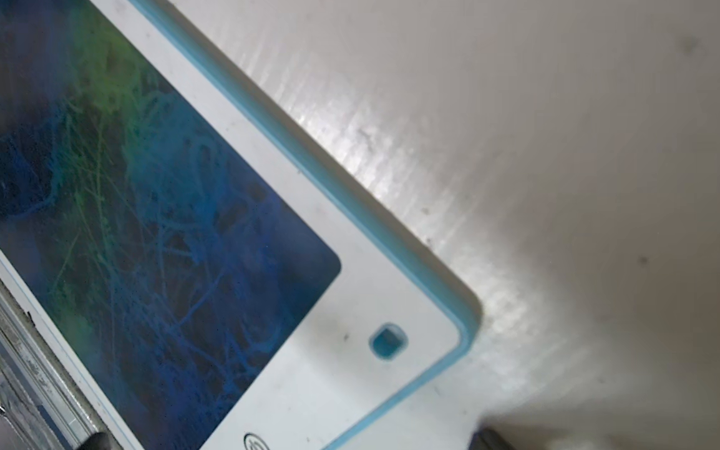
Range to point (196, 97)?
The z-distance from the camera to point (196, 97) is 9.9 centimeters.
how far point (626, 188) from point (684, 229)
The Euclidean distance from point (626, 188) to point (684, 229) measures 0.9 centimeters.
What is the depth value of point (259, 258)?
In this image, the depth of point (259, 258) is roughly 11.0 centimeters.
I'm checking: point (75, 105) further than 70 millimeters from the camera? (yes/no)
Yes.
